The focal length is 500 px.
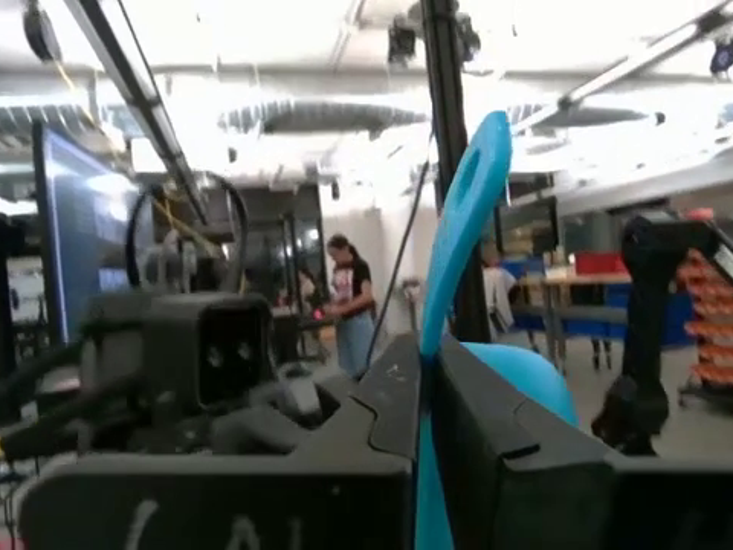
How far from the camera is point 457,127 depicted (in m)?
0.599

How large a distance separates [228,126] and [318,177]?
3.868 ft

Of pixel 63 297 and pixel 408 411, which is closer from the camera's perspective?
pixel 408 411

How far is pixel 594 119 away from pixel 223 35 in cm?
334.6

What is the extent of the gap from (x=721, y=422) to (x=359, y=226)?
342.4cm

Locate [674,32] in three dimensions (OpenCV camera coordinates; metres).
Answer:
(2.320, -1.826, 3.673)

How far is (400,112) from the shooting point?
4.251 m

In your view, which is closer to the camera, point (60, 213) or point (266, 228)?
point (60, 213)

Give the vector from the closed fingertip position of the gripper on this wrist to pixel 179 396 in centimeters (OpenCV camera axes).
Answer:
(-9.2, 3.2, 10.3)

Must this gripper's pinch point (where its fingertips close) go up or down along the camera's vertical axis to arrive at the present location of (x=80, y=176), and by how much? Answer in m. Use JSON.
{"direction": "up", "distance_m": 0.213}

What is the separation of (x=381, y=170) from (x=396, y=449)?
5.202 metres

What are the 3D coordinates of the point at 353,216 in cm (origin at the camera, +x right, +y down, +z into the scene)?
(-13.3, -60.4, 512.2)

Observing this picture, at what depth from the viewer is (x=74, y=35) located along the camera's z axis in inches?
126.66

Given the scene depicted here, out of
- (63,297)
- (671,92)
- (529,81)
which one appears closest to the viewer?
(63,297)

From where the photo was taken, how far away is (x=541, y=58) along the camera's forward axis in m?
3.949

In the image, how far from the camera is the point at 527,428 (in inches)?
2.57

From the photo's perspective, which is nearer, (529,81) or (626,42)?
(626,42)

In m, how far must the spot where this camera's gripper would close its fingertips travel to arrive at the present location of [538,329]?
4.873

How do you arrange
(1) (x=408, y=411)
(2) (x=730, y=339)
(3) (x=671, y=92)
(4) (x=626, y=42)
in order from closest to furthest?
(1) (x=408, y=411)
(2) (x=730, y=339)
(4) (x=626, y=42)
(3) (x=671, y=92)

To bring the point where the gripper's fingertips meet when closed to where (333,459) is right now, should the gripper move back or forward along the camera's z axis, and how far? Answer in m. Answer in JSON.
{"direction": "back", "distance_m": 0.050}

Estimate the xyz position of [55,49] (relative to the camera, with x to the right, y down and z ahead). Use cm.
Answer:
(-196.3, -142.3, 314.2)

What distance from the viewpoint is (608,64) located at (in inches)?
162.97

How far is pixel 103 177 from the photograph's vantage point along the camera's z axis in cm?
109.9

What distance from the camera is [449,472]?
0.267 ft

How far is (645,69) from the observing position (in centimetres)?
421.5

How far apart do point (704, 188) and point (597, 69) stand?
5.281 ft

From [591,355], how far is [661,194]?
1781 mm
